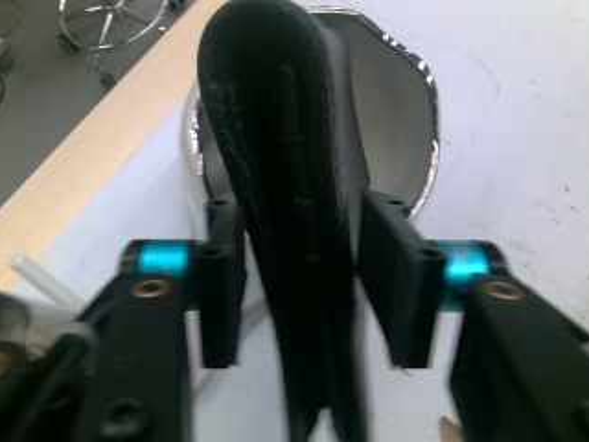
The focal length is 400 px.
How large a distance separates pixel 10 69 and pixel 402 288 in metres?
1.464

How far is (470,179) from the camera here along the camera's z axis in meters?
0.277

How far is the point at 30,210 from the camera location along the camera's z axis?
31.1 centimetres

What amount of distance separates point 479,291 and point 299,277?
0.041 m

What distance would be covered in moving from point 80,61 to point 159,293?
4.303ft

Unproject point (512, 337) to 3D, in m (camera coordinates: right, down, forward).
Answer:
(0.034, 0.018, 0.065)

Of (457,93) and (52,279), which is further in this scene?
(457,93)

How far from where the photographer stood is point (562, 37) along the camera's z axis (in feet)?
1.020

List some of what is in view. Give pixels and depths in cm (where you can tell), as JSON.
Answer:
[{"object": "bowl", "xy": [392, 118], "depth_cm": 22.1}, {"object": "wallet", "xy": [293, 185]}]

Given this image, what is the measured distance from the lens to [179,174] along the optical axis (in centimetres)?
28.9

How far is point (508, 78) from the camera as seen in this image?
30.2 cm

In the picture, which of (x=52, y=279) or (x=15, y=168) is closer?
(x=52, y=279)

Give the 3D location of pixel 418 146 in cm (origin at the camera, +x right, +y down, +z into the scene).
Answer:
(6.5, -3.9, 21.3)

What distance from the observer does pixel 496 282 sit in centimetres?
8.0

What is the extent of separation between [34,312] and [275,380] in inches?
7.06

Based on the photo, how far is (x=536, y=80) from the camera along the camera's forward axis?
30.0cm

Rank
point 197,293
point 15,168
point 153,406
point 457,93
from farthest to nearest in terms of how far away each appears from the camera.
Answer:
point 15,168, point 457,93, point 197,293, point 153,406

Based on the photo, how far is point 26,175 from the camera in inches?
40.46
